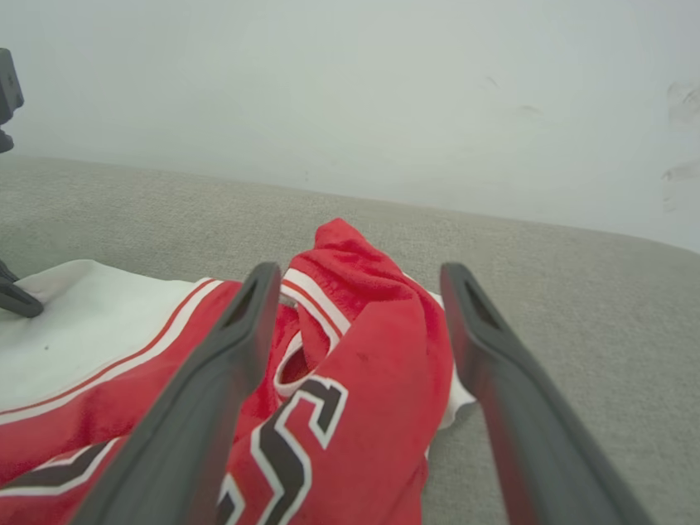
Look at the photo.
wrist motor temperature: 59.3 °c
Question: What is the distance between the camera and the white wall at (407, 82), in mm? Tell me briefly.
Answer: Close to 476 mm.

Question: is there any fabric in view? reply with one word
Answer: yes

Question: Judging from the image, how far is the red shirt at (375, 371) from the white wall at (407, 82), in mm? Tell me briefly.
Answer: It comes to 423 mm.

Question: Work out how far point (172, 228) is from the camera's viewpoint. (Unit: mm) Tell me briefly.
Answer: That's 313 mm.

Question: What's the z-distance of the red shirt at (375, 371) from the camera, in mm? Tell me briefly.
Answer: Roughly 143 mm from the viewpoint.

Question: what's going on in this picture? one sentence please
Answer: a crumpled red and white garment with black trim lies on a grey surface in front of a pale wall, with dark gripper fingers in the foreground.

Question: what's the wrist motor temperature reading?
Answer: 59.3 °c

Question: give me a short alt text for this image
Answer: gripper fingers over a rumpled red and white garment on a grey surface.

